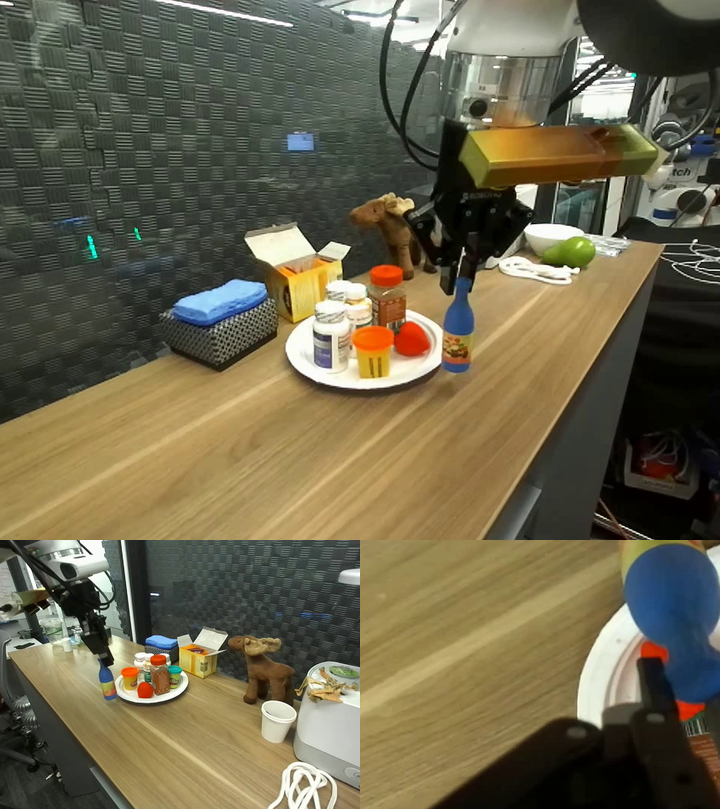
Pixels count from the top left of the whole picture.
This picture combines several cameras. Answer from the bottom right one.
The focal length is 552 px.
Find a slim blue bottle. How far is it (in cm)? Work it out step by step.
Position in the image: (672, 589)
Endpoints: (636, 623), (718, 579)
Span in pixels = sqrt((718 - 636)^2 + (623 - 579)^2) = 93 px
Real span ≈ 3.1 cm
Distance = focal length * real span / span in pixels = 552 * 3.1 / 93 = 18.4 cm
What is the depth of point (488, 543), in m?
0.279
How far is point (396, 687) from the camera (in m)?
0.329
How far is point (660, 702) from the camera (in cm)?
13.8
